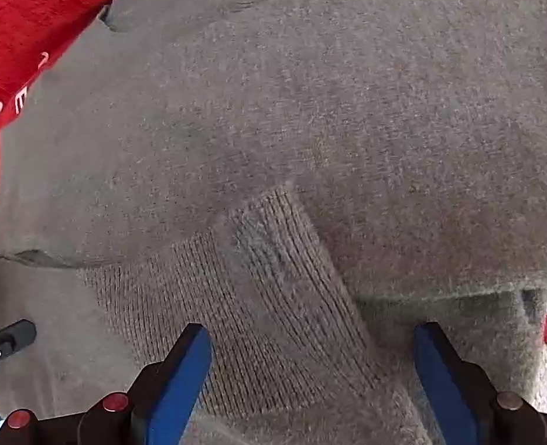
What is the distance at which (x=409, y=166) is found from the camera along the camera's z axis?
0.376 feet

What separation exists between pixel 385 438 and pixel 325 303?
5.6 centimetres

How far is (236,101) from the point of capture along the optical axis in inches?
5.94

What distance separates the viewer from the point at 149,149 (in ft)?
0.57

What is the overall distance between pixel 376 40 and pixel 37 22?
0.33 m

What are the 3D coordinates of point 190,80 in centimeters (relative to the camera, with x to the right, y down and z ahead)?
(-4.3, -7.1, 16.8)

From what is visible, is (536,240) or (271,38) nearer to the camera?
(536,240)

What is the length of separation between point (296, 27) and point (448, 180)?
95 mm

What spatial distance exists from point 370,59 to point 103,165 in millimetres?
156

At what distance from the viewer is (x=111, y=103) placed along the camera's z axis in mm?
211

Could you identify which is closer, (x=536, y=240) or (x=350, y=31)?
(x=536, y=240)

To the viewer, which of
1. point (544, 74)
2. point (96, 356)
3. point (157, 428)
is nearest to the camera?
point (157, 428)

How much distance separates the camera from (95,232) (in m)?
0.19

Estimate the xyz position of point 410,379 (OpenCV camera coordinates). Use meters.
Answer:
(0.047, 0.055, 0.112)

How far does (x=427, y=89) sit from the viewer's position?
115mm

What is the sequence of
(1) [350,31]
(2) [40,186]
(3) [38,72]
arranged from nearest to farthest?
(1) [350,31]
(2) [40,186]
(3) [38,72]

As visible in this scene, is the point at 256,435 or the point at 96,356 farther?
the point at 96,356

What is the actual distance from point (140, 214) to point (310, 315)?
10.0 cm

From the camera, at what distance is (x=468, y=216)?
102 millimetres

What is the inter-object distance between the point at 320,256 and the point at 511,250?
65mm

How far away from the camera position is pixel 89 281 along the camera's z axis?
7.46 inches

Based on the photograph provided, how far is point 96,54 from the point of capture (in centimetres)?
24.9

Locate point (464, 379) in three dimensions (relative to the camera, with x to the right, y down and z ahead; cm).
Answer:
(4.8, 4.0, 7.7)
